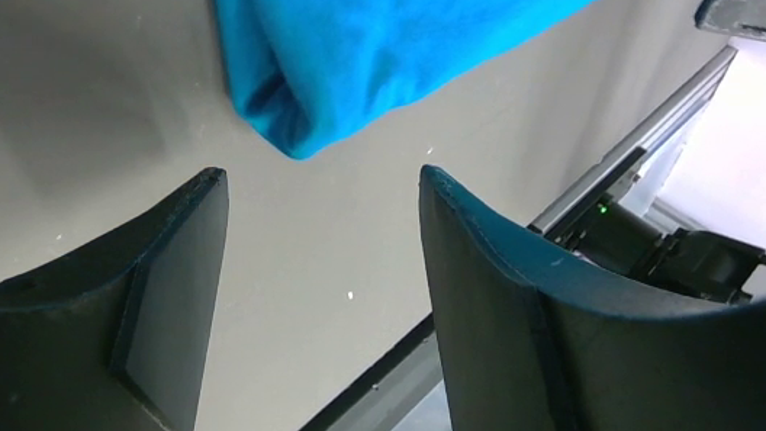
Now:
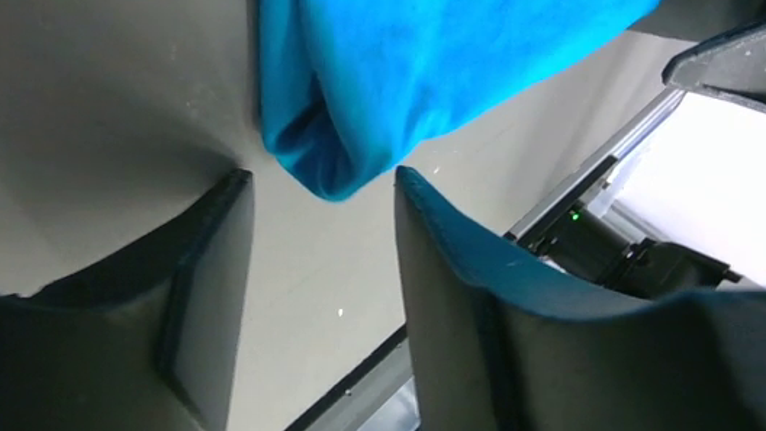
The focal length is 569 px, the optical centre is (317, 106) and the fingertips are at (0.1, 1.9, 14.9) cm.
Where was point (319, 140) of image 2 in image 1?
[286, 106]
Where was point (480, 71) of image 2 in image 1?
[439, 39]
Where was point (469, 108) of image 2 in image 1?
[433, 75]
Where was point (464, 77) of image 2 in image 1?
[425, 45]
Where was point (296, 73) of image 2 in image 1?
[252, 38]
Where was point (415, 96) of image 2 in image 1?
[376, 63]
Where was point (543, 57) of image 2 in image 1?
[502, 25]
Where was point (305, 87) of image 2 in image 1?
[264, 53]
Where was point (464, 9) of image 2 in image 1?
out of view
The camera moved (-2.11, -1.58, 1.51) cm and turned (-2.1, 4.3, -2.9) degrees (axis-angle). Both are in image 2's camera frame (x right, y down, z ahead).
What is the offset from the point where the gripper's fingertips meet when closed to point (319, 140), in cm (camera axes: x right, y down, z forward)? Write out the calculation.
In image 1: (286, 106)
Lens distortion: small
Without the rotation = (286, 106) rotated by (2.1, -4.3, 2.9) degrees = (243, 82)
Shift in x = 243 − 319 = -76 px
Pixels from centre = 243 − 317 = -74 px
Depth = (focal length × move right − pixels from centre × move ahead) / shift = (569 × (-2.11) − (-74) × 1.51) / (-76) = (-1200.59 − (-111.74)) / (-76) = -1088.85 / (-76) = 14.3 cm
Right of the camera = (x − centre x) × depth / focal length = (319 − 317) × 14.3 / 569 = 0.1 cm
Down from the camera = (y − centre y) × depth / focal length = (140 − 106) × 14.3 / 569 = 0.9 cm
Offset = (right, down, depth) − fingertips = (0.1, 0.9, 14.3) − (0.1, 1.9, 14.9) = (0.0, -1.0, -0.6) cm
Would closing now pinch that exact spot? maybe
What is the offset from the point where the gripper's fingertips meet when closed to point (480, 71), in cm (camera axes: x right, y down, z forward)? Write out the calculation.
In image 1: (439, 39)
Lens distortion: small
Without the rotation = (439, 39) rotated by (2.1, -4.3, 2.9) degrees = (399, 24)
Shift in x = 399 − 480 = -81 px
Pixels from centre = 399 − 317 = 82 px
Depth = (focal length × move right − pixels from centre × move ahead) / shift = (569 × (-2.11) − 82 × 1.51) / (-81) = (-1200.59 − 123.82) / (-81) = -1324.41 / (-81) = 16.4 cm
Right of the camera = (x − centre x) × depth / focal length = (480 − 317) × 16.4 / 569 = 4.7 cm
Down from the camera = (y − centre y) × depth / focal length = (71 − 106) × 16.4 / 569 = -1.0 cm
Offset = (right, down, depth) − fingertips = (4.7, -1.0, 16.4) − (0.1, 1.9, 14.9) = (4.6, -2.9, 1.5) cm
Would closing now pinch that exact spot? no
